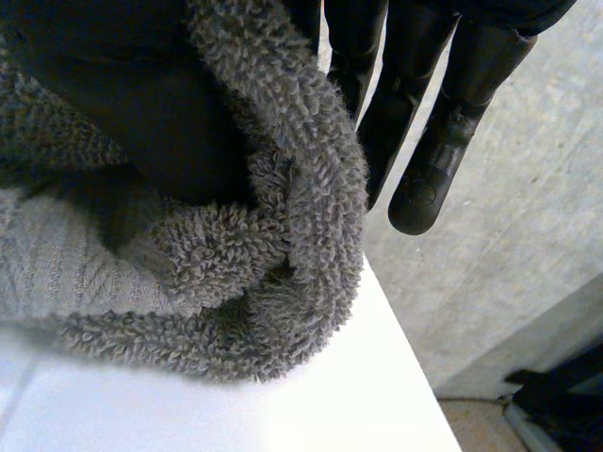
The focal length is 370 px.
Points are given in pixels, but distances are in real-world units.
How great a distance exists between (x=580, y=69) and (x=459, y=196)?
0.263 m

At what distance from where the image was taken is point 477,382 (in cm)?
109.7

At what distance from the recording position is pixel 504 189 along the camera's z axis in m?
0.689

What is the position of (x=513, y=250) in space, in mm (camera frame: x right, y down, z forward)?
(459, 60, 785)

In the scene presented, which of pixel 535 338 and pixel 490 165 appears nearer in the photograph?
pixel 490 165

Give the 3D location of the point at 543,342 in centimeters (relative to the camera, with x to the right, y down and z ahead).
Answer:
(67.9, 33.1, 101.8)

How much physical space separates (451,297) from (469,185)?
0.970 feet

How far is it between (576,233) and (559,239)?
36 mm

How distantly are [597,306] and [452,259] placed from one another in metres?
0.507

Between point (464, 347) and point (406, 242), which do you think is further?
point (464, 347)

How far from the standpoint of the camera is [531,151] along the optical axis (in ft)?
2.126

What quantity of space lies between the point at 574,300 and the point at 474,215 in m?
0.462

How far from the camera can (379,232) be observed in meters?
0.702

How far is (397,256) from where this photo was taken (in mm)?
746

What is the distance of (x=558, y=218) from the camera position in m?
0.749

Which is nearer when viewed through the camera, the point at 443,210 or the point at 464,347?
the point at 443,210

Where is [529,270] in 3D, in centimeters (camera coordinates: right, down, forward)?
(52.4, 10.8, 83.2)

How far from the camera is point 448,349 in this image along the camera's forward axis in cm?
97.3

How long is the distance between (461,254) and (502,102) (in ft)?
1.043

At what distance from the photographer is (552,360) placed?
108.6cm

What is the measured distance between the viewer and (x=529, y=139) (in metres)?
0.635
